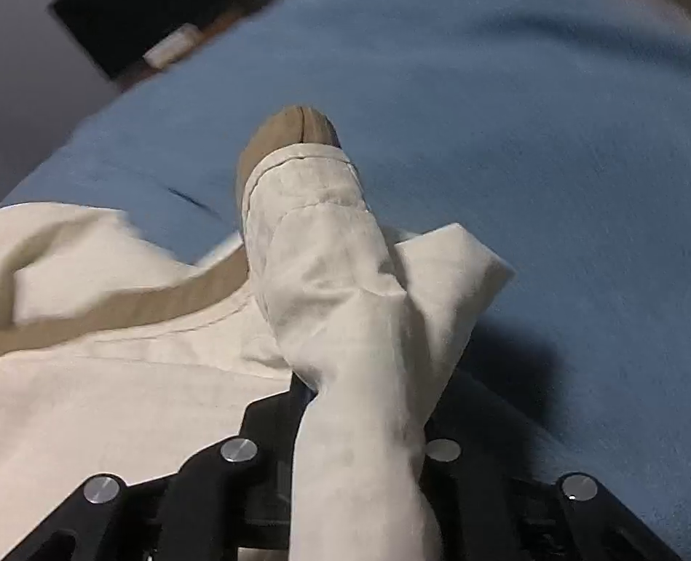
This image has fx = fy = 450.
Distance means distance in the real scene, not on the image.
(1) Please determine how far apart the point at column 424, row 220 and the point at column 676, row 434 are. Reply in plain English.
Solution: Roughly 14.5 cm.
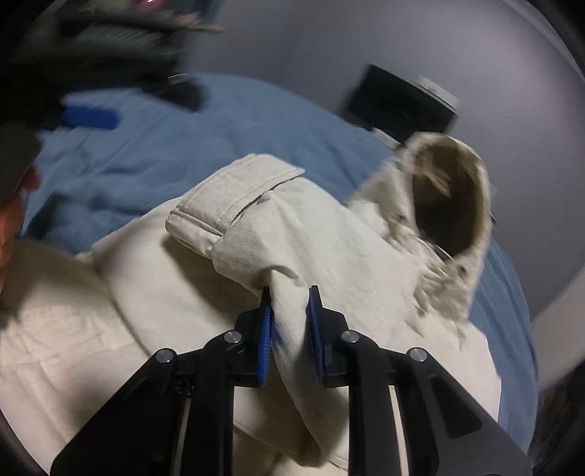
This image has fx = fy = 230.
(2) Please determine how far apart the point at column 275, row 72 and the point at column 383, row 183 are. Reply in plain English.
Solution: Roughly 199.3 cm.
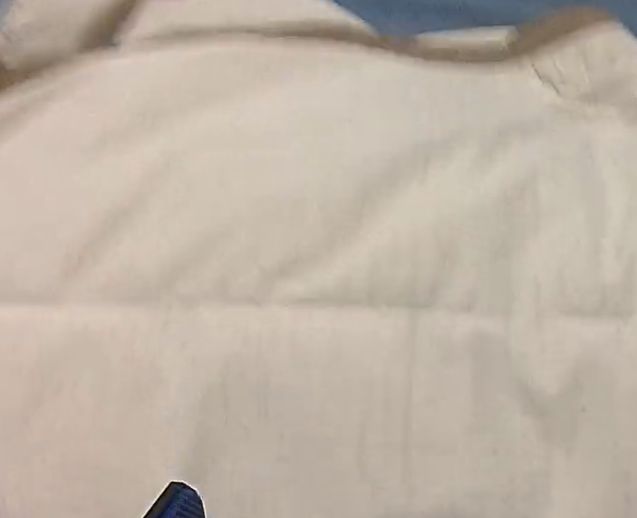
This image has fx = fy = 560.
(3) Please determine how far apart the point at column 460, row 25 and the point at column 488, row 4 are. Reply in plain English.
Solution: Roughly 3.3 cm.
